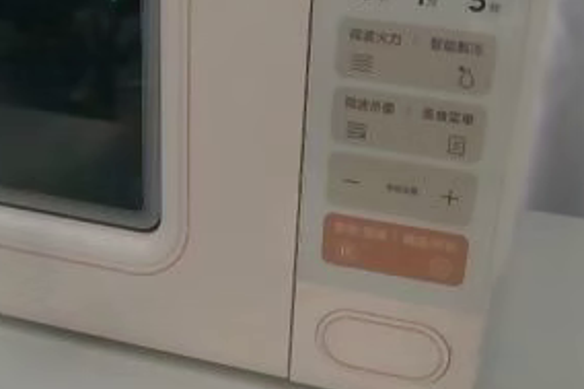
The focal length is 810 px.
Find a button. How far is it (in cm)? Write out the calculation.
Location: (369, 342)
Edge pixels: (317, 333), (450, 359)
Span in pixels = √((450 − 317)² + (359 − 333)²) = 136 px
True span ≈ 5.8 cm
Depth = focal length × true span / span in pixels = 810 × 5.8 / 136 = 34.5 cm
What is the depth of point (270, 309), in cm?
35.5
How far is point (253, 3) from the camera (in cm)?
30.8
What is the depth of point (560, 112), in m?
0.654
